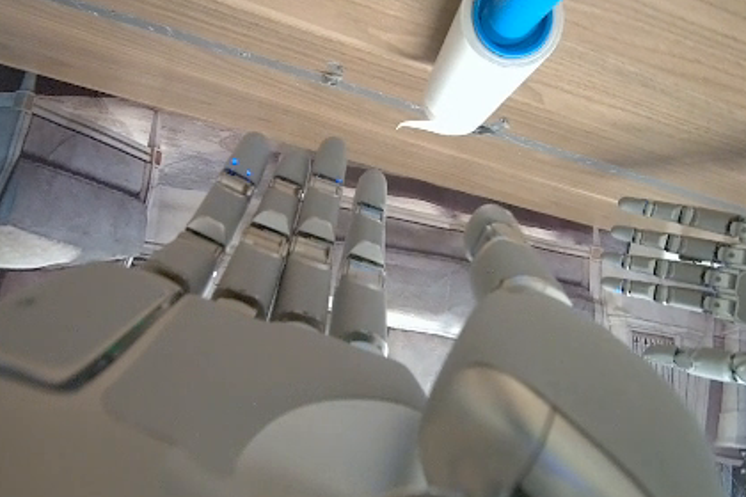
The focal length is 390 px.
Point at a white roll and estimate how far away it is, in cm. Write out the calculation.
Pixel: (478, 77)
Edges: (444, 42), (522, 81)
Size in the image = sqrt((522 - 444)^2 + (81 - 42)^2) = 87 px
Actual size ≈ 4.5 cm
Depth = focal length * actual size / size in the image = 390 * 4.5 / 87 = 20.2 cm
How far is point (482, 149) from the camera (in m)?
0.462
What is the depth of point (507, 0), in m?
0.166
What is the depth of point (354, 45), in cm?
30.0
